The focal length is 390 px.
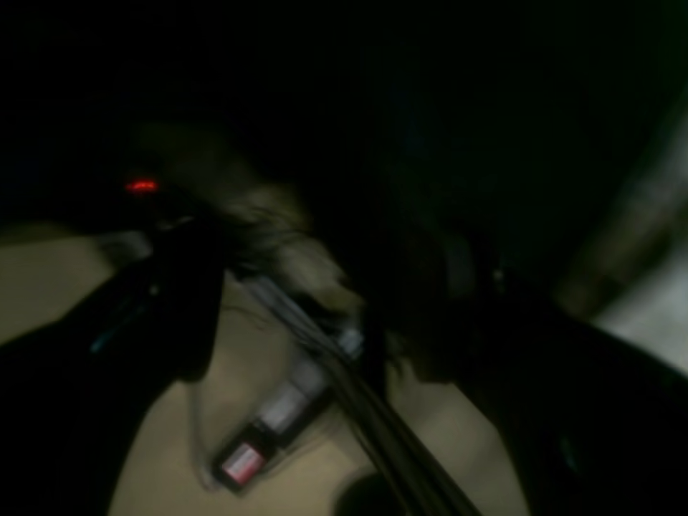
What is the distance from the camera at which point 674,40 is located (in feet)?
0.53

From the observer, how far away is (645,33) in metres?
0.16

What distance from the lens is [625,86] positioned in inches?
6.27

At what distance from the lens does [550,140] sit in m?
0.17
